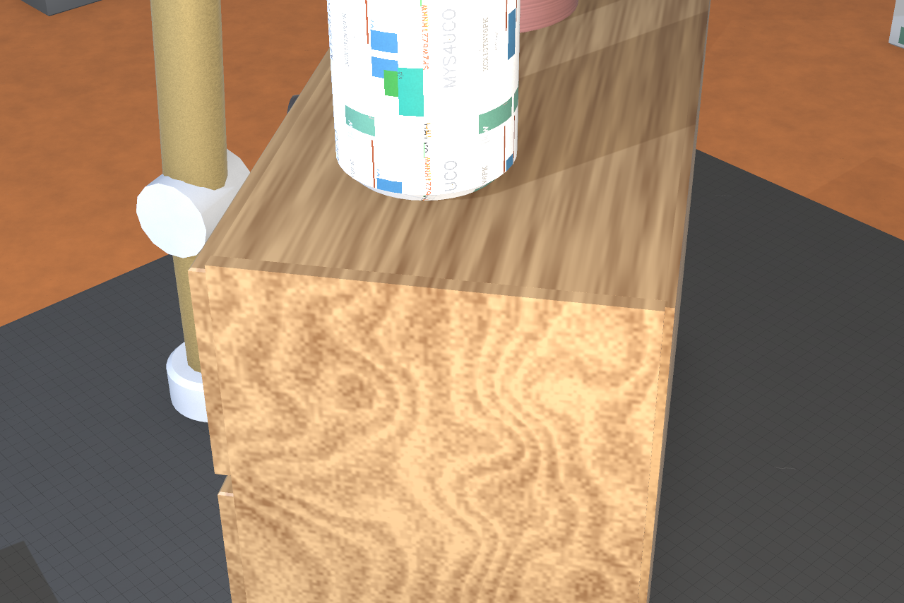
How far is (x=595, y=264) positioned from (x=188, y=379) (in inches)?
20.61

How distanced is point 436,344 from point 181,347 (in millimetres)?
528

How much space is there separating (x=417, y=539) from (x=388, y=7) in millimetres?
216

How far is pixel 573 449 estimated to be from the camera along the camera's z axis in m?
0.544

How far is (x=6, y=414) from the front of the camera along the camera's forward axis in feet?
3.330

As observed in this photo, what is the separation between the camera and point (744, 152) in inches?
105.69

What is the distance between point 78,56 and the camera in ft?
10.073

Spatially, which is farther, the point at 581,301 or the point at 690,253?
the point at 690,253

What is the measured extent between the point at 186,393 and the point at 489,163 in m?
0.488

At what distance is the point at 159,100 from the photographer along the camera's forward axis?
0.884 meters

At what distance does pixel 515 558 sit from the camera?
0.582m

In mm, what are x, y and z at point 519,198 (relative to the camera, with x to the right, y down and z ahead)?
(27, -41, 569)

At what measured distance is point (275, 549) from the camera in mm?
606

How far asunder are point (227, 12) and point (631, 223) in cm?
284.4

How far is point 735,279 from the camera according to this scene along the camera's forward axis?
45.40 inches

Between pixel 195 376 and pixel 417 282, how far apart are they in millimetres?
507

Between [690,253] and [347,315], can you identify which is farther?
[690,253]

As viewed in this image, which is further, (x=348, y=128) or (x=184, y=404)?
(x=184, y=404)

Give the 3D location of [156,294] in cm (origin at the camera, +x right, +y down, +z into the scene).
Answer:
(-23.7, -0.6, 114.2)

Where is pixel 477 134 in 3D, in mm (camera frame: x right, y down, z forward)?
(10, -65, 551)

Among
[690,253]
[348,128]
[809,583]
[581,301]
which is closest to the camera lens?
[581,301]

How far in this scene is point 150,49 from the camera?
309.8 cm

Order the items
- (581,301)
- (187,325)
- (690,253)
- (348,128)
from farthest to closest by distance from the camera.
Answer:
(690,253) → (187,325) → (348,128) → (581,301)
